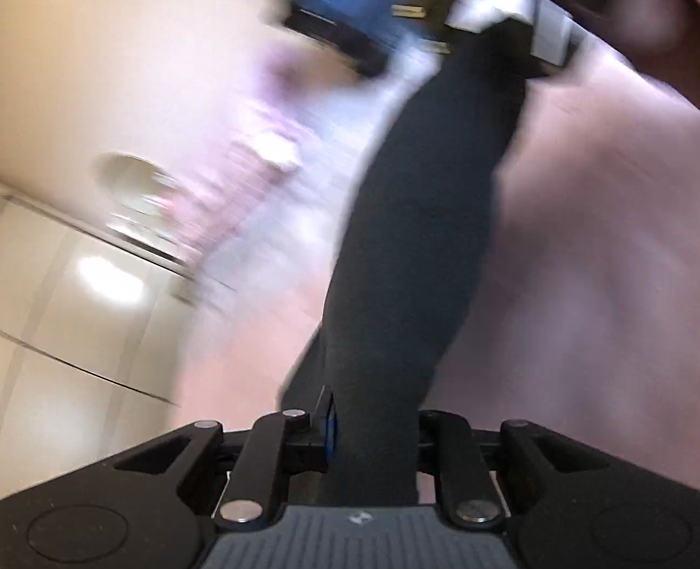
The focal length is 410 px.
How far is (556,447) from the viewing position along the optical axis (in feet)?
0.252

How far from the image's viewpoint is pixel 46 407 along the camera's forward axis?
1.555 metres

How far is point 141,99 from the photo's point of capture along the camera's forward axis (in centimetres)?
153.7

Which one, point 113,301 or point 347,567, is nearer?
point 347,567

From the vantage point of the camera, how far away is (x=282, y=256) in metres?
0.791

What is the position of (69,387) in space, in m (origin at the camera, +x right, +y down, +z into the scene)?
(-1.456, 0.515, 1.677)

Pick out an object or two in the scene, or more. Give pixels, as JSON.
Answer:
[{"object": "dark garment", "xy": [422, 223]}]

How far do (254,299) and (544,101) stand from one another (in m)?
0.689

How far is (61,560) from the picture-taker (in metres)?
0.039

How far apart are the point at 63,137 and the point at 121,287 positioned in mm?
919

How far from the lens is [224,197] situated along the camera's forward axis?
111.0 centimetres

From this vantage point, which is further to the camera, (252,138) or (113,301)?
(113,301)

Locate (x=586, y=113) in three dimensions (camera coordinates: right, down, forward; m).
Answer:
(0.176, -0.130, 0.247)

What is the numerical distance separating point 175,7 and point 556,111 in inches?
63.37

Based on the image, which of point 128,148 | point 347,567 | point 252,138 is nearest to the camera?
point 347,567

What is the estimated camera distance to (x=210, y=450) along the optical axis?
85 millimetres

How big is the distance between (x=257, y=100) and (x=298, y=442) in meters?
1.067

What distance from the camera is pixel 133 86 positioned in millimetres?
1483
